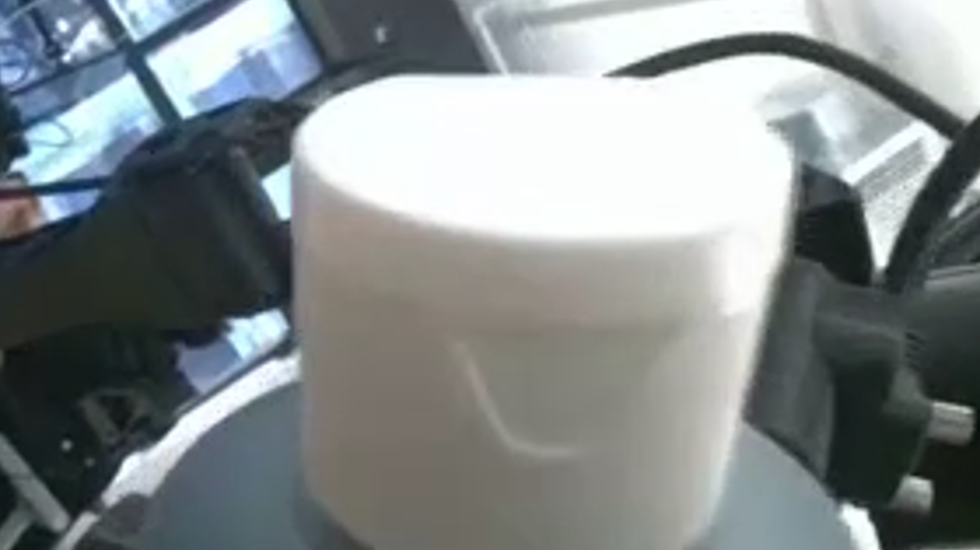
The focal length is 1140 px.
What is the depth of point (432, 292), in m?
0.07
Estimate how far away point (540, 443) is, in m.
0.07
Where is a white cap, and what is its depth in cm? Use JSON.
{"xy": [540, 218], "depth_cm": 6.4}
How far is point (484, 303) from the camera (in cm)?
6.5
